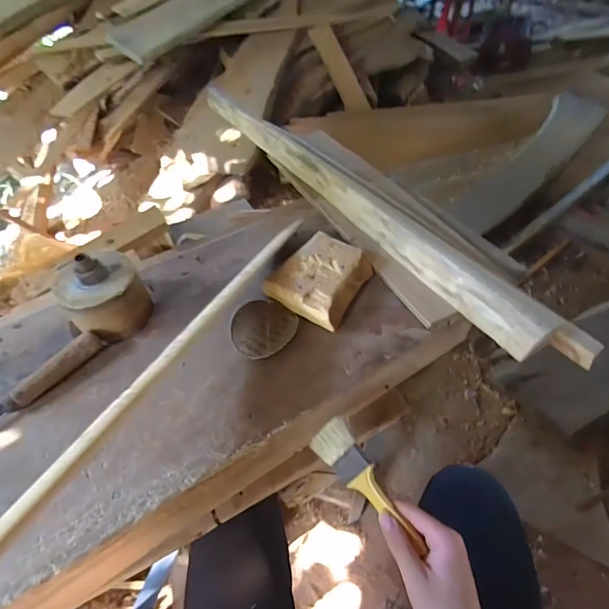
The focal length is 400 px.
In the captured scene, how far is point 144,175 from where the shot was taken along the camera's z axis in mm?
2077

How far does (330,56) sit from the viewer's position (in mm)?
2199

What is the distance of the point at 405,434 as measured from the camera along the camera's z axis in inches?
45.77

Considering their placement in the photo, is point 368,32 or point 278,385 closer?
point 278,385

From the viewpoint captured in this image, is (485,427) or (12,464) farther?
(485,427)

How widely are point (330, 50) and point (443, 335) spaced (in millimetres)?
2196

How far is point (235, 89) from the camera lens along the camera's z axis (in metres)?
1.901

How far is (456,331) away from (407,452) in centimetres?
69.1

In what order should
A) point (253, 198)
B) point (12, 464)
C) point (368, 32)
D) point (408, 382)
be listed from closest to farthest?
point (12, 464) → point (408, 382) → point (253, 198) → point (368, 32)

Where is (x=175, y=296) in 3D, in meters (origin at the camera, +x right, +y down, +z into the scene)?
(-0.189, -0.011, 0.578)

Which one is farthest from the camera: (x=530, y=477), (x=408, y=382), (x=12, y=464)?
(x=408, y=382)

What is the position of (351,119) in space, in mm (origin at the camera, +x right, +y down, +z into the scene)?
(267, -1039, 2224)

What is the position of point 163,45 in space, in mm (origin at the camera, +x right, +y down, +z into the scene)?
(-725, -1334, 2031)

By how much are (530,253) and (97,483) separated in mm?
1675

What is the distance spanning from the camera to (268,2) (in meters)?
2.187

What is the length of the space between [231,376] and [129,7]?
2.349 metres

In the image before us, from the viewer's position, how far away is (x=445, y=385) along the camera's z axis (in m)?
1.301

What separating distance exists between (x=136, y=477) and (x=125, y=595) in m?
0.767

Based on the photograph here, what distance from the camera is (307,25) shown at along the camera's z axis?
85.94 inches

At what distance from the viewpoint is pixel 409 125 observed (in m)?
2.279

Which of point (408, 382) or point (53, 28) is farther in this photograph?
point (53, 28)

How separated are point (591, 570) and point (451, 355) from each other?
0.642 metres

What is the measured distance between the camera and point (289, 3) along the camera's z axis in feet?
7.213
